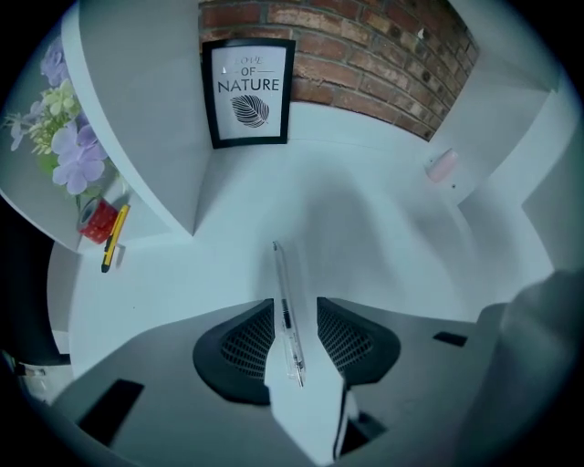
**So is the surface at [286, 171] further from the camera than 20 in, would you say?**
No

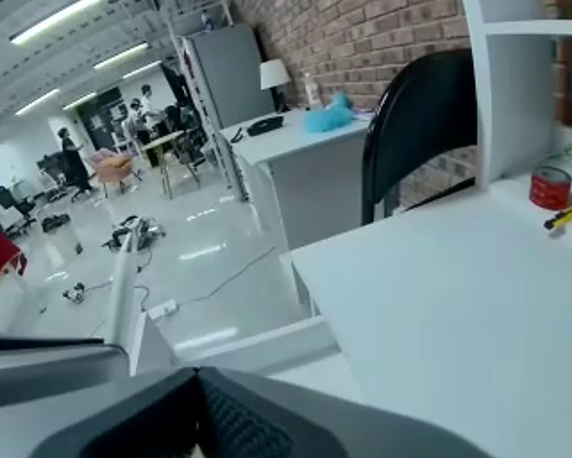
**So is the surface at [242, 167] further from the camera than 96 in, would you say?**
No

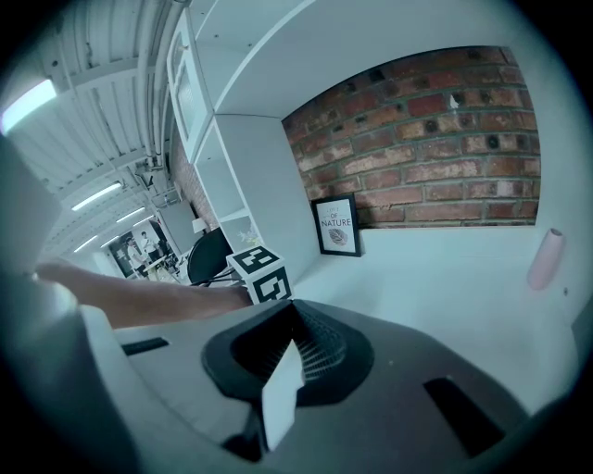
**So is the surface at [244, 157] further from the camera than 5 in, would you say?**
Yes

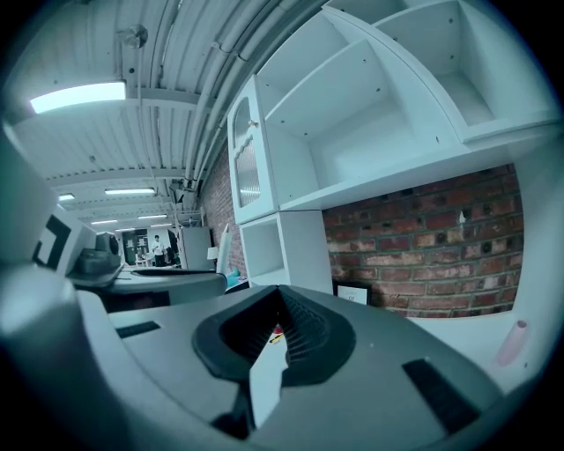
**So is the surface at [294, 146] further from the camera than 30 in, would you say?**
No

